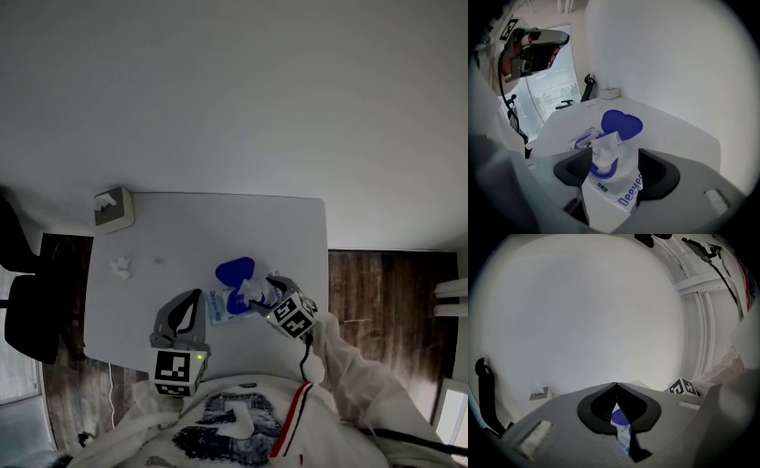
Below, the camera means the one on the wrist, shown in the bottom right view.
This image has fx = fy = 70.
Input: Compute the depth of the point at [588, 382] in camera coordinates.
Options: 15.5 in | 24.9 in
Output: 15.5 in
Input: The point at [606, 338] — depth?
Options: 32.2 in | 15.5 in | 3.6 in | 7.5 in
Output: 15.5 in
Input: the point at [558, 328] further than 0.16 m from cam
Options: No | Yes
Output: Yes
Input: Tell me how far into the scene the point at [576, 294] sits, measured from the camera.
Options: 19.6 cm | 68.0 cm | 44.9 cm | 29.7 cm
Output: 29.7 cm
